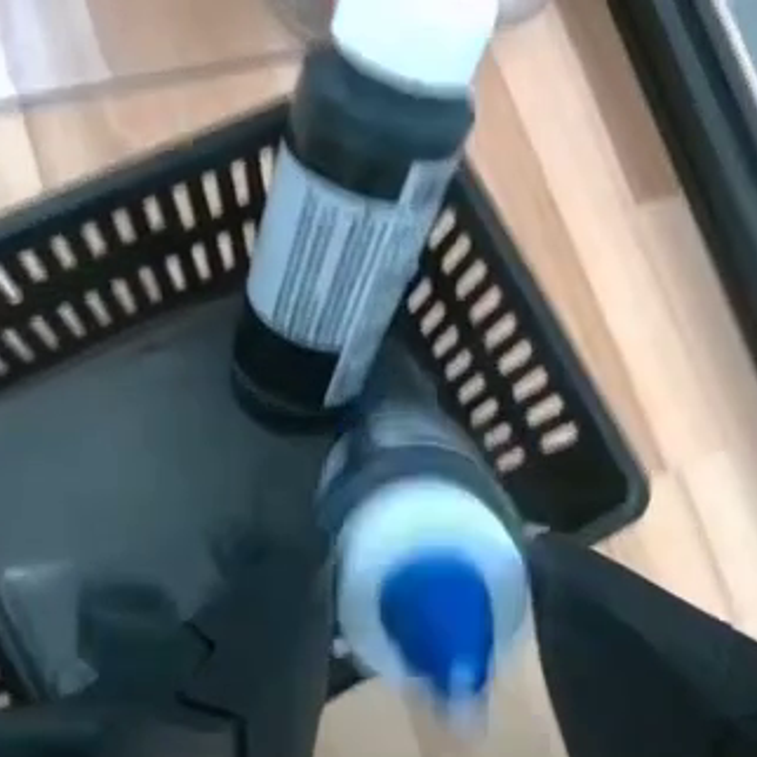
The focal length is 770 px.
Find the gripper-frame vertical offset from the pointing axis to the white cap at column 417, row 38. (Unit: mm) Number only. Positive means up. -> +72
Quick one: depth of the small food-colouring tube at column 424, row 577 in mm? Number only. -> 92
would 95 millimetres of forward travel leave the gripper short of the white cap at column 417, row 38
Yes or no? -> No.
